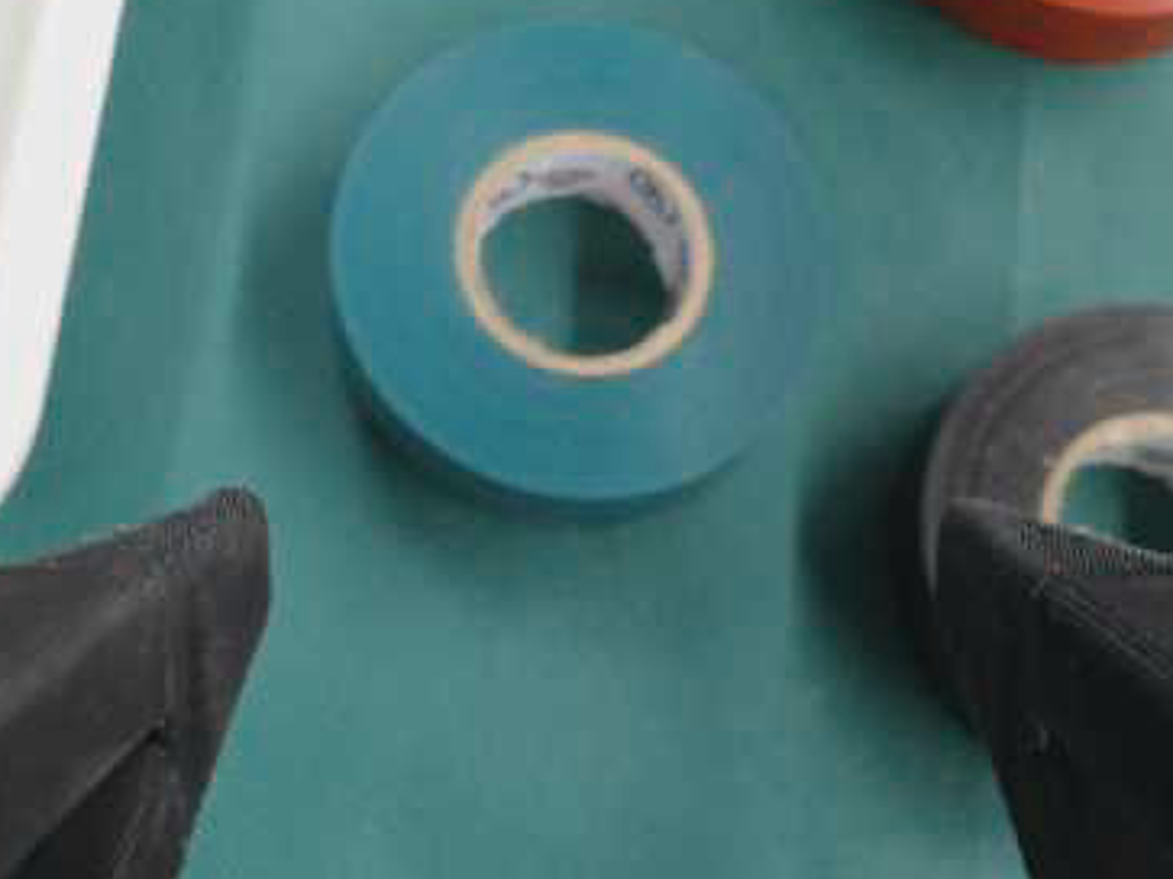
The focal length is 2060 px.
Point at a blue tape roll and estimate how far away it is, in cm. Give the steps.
Position in the image: (596, 114)
Opposite edges: (334, 268), (819, 268)
Apparent span = 819 − 334 = 485 px
Physical span ≈ 6.9 cm
Distance = focal length × physical span / apparent span = 2060 × 6.9 / 485 = 29.3 cm
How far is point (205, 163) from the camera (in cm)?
30.5
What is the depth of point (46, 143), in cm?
26.1
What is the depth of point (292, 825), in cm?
28.2
